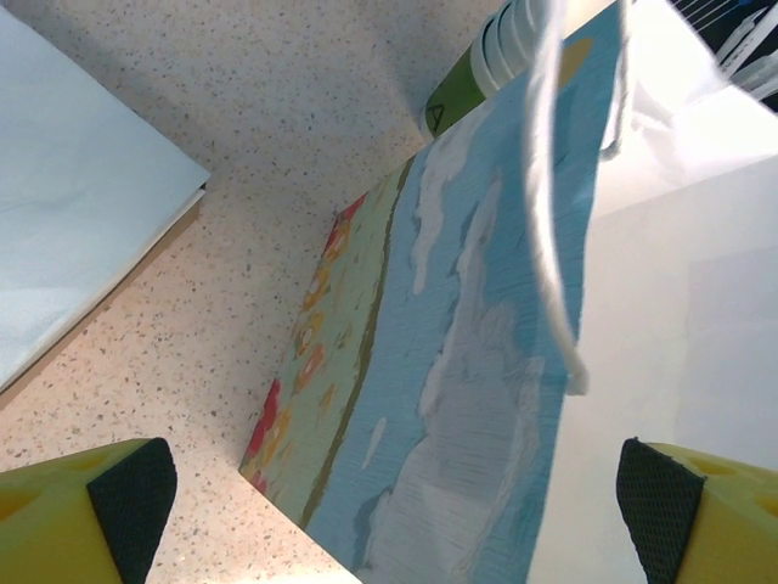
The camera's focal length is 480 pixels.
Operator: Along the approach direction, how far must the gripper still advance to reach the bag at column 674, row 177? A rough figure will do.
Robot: Looks like 0.16 metres.
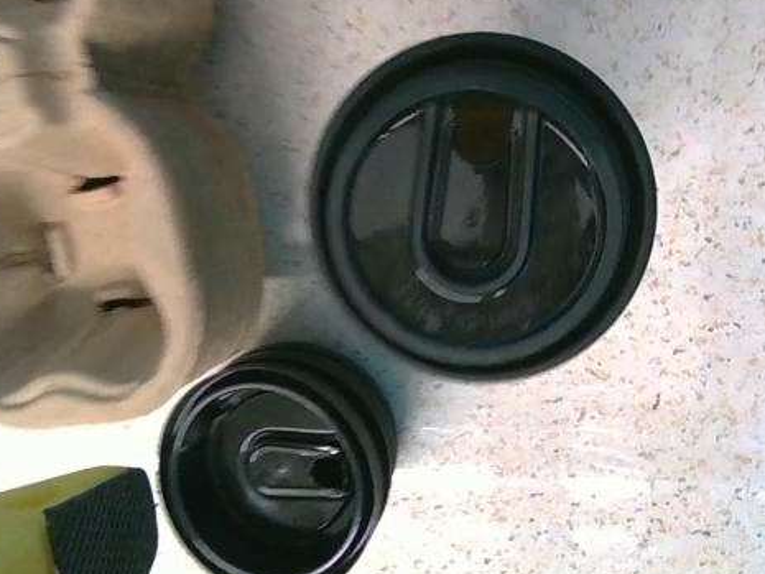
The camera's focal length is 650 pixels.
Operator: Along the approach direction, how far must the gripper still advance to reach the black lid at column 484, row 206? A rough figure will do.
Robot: Looks like 0.07 metres.
